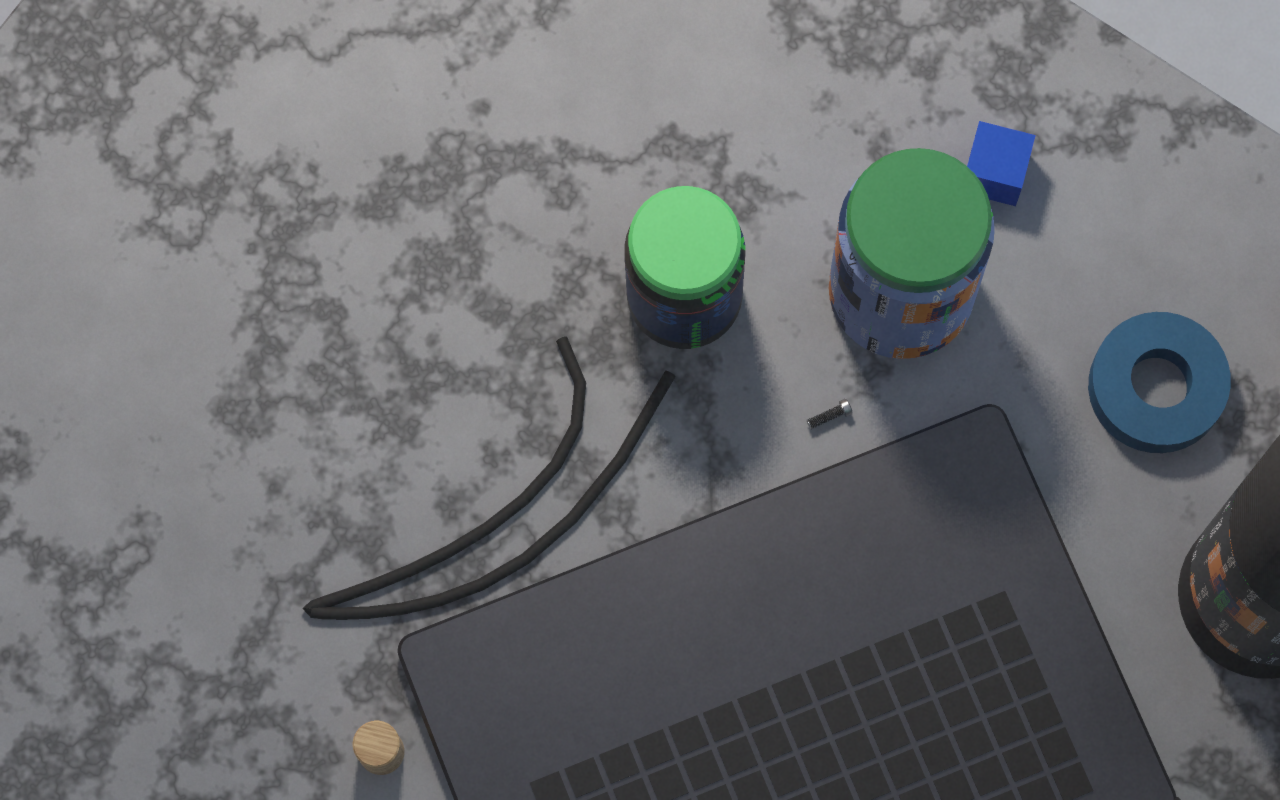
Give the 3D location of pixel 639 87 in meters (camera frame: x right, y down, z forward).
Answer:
(0.000, -0.169, 1.671)

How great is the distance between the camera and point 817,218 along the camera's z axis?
1.65 metres

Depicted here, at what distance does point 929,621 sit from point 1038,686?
0.06 m

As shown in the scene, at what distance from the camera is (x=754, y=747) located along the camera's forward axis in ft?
5.15

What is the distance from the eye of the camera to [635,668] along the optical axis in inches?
62.20

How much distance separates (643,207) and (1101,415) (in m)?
0.27

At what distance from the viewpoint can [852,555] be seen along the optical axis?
159.3 cm

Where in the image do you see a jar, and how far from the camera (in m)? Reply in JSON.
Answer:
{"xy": [910, 253], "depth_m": 1.509}

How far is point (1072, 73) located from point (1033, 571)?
0.28 meters

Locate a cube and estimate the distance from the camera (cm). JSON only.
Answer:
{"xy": [1000, 161], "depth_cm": 162.6}

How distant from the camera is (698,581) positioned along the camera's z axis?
5.219 feet

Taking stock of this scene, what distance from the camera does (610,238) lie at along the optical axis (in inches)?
64.97

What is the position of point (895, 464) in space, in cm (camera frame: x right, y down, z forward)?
(13.3, 3.4, 160.5)

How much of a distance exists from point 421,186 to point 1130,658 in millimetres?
451

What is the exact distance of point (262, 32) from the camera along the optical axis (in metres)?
1.68

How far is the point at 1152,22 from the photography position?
7.731ft
